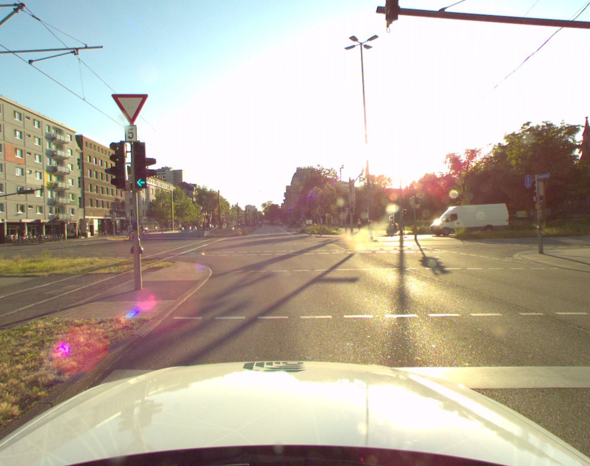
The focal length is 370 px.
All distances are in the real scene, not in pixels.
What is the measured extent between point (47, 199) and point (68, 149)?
40.2 feet

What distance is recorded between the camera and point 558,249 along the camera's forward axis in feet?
60.7

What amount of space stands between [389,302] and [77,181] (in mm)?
78127

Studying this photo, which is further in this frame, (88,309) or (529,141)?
(529,141)

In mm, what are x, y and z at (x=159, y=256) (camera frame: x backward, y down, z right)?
(-18693, 1178, -7117)

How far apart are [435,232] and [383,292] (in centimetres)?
3005

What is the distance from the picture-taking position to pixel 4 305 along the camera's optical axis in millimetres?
7246

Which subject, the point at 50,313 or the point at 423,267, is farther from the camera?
the point at 423,267

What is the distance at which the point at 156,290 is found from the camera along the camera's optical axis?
8471mm

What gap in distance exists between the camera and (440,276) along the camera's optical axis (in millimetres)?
10303

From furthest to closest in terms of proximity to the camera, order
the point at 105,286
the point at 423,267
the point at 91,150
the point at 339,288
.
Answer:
the point at 91,150, the point at 423,267, the point at 105,286, the point at 339,288

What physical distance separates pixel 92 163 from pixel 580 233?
80444 mm

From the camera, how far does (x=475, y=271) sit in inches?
453

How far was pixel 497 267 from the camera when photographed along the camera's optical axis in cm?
1274

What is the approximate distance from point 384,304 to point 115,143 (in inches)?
271

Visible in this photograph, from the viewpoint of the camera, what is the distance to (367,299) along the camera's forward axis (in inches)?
293

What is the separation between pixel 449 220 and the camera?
35.2m

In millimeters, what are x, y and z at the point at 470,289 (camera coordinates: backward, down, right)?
(-8506, 1216, 3813)

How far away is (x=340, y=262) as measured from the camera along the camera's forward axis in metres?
14.2

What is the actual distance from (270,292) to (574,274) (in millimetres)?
8863

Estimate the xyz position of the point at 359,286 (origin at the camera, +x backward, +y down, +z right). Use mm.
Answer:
(-8918, 1231, 1485)

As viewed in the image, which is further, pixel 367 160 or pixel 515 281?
pixel 367 160

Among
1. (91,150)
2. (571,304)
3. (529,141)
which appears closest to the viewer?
(571,304)
